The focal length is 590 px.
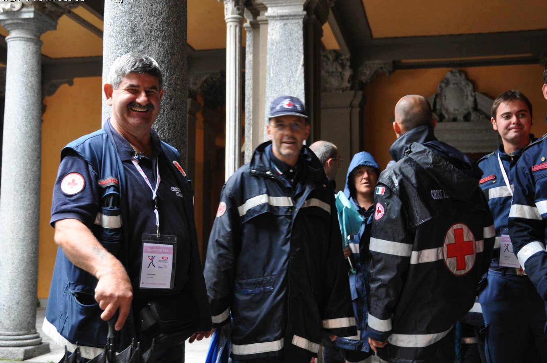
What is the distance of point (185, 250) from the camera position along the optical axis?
2.39 meters

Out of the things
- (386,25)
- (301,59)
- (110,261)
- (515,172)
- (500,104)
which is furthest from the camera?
(386,25)

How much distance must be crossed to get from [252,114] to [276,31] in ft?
3.38

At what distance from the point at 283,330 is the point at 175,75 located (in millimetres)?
1434

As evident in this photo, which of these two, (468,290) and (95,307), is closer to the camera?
(95,307)

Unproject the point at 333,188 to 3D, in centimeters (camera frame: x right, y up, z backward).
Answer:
(36, -4, -353)

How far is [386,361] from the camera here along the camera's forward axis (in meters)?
3.51

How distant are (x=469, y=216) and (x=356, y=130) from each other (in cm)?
846

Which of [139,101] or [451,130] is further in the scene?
[451,130]

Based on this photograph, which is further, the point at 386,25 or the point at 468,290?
the point at 386,25

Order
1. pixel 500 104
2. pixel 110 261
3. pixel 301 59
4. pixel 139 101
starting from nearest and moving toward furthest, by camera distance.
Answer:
pixel 110 261 → pixel 139 101 → pixel 500 104 → pixel 301 59

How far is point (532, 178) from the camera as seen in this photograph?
9.33 ft

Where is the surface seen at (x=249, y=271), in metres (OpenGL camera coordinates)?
(-0.12, -0.45, -2.93)

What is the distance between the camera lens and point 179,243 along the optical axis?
237 centimetres

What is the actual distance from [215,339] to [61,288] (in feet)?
3.66

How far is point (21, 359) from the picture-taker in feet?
23.9

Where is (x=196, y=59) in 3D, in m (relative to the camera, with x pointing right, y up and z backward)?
(-1.64, 2.59, -12.52)

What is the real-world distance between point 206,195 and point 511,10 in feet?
24.9

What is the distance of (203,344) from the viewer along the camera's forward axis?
8.15 m

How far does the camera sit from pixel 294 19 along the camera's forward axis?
5.88 m

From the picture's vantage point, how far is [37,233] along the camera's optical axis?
7606mm

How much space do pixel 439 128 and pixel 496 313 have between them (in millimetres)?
8458

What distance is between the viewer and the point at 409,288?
289cm
